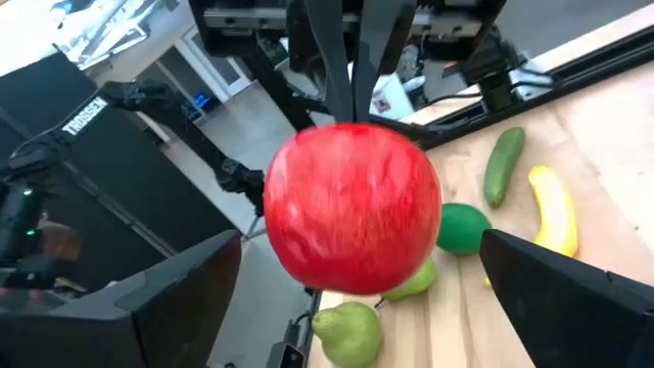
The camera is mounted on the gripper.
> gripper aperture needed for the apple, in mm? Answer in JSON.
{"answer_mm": 69}
